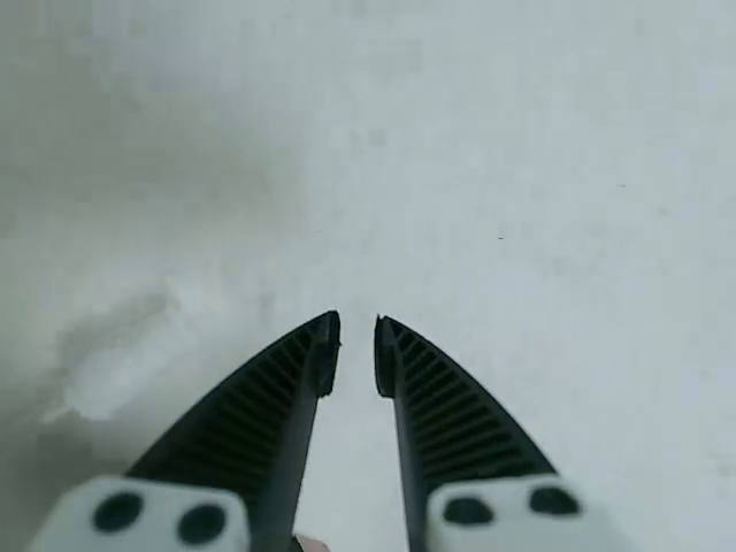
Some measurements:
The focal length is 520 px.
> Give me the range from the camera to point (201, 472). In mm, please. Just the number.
85
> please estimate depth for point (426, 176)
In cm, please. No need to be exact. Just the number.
18
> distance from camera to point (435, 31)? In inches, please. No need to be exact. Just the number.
7
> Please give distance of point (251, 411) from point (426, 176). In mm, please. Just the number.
106
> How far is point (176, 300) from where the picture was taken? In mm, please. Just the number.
181
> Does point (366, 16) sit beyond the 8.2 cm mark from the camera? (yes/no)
yes
